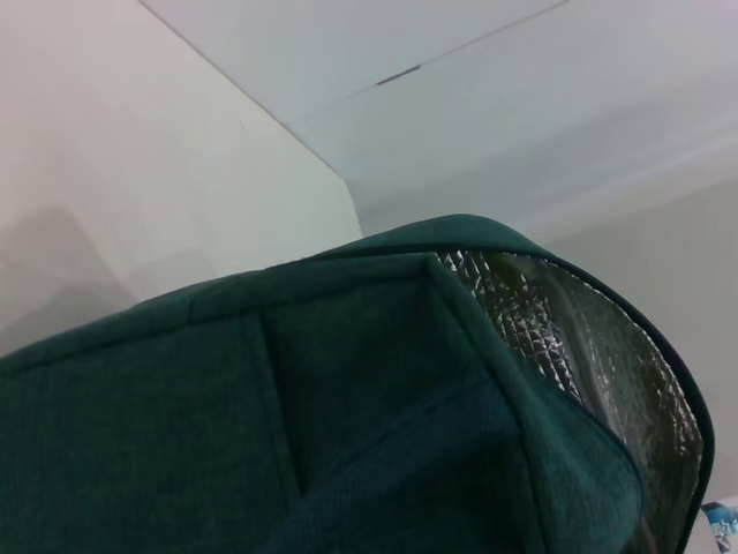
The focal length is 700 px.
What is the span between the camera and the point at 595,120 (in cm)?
89.5

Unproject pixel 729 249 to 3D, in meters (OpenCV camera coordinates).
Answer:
(0.750, -0.062, 1.449)

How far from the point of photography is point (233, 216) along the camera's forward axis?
514mm

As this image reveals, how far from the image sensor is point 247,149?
58.7 centimetres

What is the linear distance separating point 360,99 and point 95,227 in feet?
1.290

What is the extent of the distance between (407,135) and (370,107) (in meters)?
0.101

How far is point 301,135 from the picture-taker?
0.733 m

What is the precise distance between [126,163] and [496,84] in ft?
1.471

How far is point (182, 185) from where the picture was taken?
450mm

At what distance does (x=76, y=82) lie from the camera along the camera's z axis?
0.368 m

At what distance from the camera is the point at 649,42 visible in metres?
0.719

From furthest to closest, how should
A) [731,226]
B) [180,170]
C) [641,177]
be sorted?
[731,226] > [641,177] > [180,170]

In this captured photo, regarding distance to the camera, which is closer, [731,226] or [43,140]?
[43,140]

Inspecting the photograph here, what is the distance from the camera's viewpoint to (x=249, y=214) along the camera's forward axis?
54.6cm

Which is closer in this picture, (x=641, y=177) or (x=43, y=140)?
(x=43, y=140)

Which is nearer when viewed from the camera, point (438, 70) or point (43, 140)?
point (43, 140)

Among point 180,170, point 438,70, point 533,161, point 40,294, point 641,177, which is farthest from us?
point 641,177

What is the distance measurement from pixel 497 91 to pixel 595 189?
54.7 cm

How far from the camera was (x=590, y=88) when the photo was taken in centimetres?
79.4

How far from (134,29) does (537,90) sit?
0.462 meters

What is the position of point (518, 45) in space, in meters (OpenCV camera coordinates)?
(0.145, -0.217, 0.656)

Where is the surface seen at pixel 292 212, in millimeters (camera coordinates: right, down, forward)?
(-64, -62, 649)

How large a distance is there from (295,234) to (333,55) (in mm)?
159
